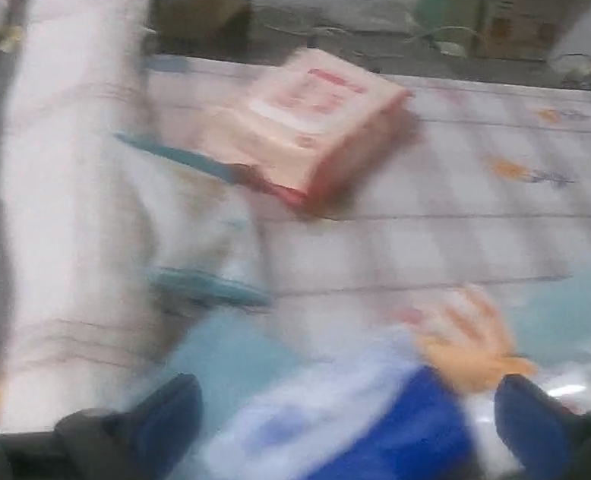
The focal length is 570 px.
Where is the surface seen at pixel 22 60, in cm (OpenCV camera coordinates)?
(-27.4, -17.6, 49.6)

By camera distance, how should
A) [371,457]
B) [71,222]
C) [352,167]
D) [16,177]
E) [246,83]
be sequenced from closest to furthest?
[371,457] < [71,222] < [16,177] < [352,167] < [246,83]

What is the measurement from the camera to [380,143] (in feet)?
1.589

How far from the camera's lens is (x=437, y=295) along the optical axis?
38.9 centimetres

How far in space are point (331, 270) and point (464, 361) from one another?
12.2 centimetres

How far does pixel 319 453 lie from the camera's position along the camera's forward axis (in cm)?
24.3

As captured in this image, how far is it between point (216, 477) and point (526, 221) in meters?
0.331

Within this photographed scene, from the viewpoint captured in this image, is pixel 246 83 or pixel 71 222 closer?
pixel 71 222

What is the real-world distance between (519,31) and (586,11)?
0.234 m

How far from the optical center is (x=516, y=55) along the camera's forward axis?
1.680 meters

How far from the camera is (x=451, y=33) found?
164.1cm

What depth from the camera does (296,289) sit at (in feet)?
1.253

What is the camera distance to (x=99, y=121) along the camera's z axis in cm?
38.9

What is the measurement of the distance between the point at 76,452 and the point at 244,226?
0.295 m

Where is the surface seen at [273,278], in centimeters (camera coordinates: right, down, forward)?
(-1.5, 2.6, 38.6)

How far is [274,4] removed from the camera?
70.12 inches

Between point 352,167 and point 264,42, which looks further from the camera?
point 264,42

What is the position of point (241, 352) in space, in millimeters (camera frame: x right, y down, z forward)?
(-31, 63, 315)

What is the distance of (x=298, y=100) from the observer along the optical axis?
452 millimetres

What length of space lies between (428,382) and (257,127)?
0.236 m

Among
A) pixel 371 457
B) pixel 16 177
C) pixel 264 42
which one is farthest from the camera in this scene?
pixel 264 42

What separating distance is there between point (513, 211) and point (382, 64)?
1205 millimetres

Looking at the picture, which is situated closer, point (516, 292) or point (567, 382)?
point (567, 382)
